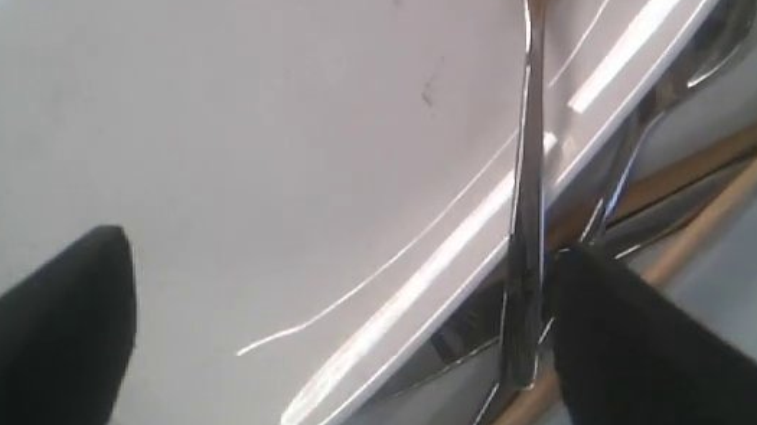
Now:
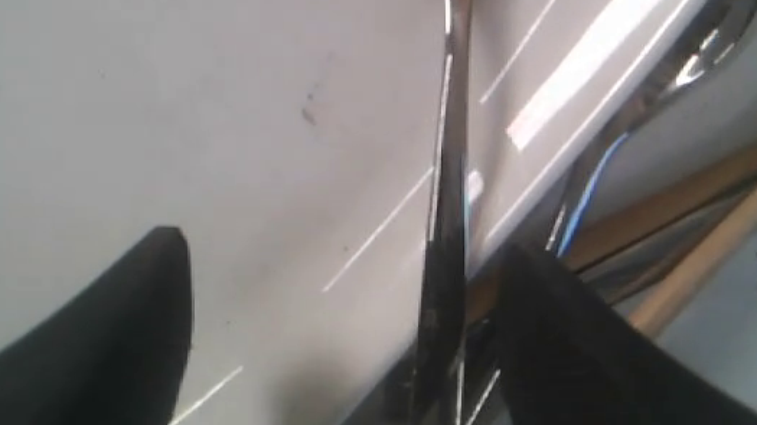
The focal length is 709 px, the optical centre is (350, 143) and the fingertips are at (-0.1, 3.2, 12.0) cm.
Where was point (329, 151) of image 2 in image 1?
[442, 124]
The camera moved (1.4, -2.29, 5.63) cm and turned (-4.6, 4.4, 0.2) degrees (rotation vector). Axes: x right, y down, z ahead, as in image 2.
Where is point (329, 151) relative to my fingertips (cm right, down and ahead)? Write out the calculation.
Same point in image 1: (442, 124)
Lens distortion: small
Corrected for the turn = (442, 124) rotated by (4.6, -4.4, -0.2) degrees = (387, 67)
Parallax in y = 67 - 151 = -84 px
Pixels from centre = 67 - 143 = -76 px
Depth = (focal length * move down - pixels from centre * move ahead) / parallax = (709 * (-2.29) - (-76) * 5.63) / (-84) = (-1623.61 - (-427.88)) / (-84) = -1195.73 / (-84) = 14.2 cm
Right of the camera = (x - centre x) * depth / focal length = (329 - 350) * 14.2 / 709 = -0.4 cm
Down from the camera = (y - centre y) * depth / focal length = (151 - 143) * 14.2 / 709 = 0.2 cm
Offset = (right, down, depth) - fingertips = (-0.4, 0.2, 14.2) - (-0.1, 3.2, 12.0) = (-0.3, -3.0, 2.2) cm
Would closing now pinch that exact spot? no
